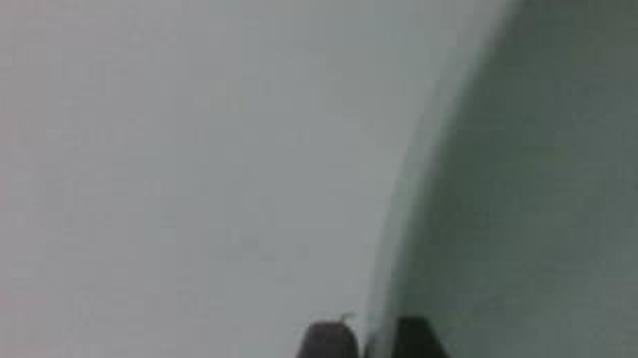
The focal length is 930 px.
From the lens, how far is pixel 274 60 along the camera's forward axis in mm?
230

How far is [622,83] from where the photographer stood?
0.139 metres

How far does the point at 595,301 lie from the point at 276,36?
0.378 feet

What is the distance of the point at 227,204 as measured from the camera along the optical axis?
0.764ft

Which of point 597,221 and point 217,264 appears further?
point 217,264

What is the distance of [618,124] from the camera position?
14.0 cm

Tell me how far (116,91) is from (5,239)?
0.044 m

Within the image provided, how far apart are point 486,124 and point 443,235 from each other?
0.018 metres

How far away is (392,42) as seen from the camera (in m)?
0.233

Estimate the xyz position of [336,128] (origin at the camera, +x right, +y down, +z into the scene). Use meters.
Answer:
(0.004, -0.013, 0.234)

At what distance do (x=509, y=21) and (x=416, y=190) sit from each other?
0.048 m

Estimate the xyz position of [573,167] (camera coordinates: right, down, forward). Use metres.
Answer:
(0.039, -0.002, 0.140)

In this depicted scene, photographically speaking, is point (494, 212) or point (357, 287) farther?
point (357, 287)

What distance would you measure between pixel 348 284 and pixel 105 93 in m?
0.077

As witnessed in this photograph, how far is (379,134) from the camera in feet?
0.771

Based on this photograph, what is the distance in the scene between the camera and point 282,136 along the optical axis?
23.3cm

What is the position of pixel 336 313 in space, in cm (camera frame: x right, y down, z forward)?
(0.4, 3.4, 23.8)

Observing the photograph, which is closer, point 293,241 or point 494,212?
point 494,212

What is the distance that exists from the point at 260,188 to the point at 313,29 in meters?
0.042

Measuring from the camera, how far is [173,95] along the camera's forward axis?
0.229 m

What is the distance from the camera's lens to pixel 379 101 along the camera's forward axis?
0.234m
